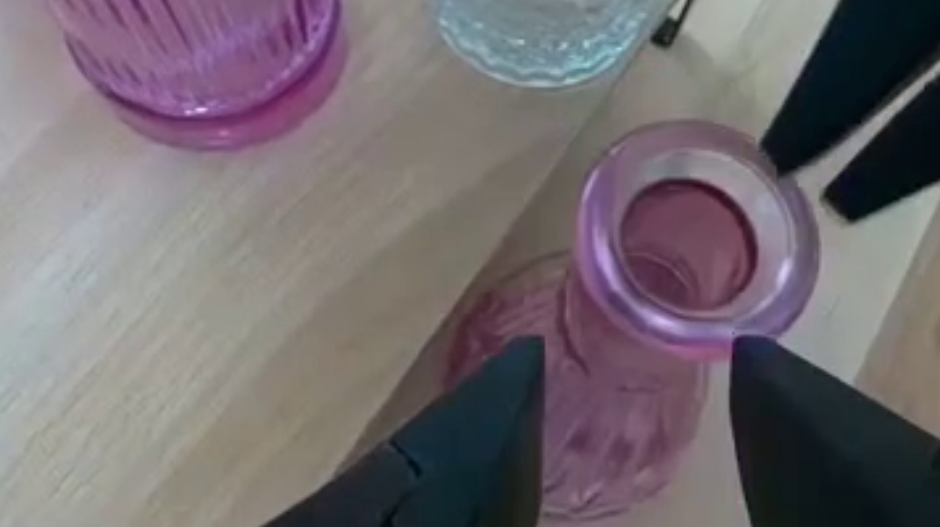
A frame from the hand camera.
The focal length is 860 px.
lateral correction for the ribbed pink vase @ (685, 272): 0.6 centimetres to the right
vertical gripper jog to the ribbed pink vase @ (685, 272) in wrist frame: 0.8 centimetres up
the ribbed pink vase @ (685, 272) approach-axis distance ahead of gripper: 1.5 centimetres
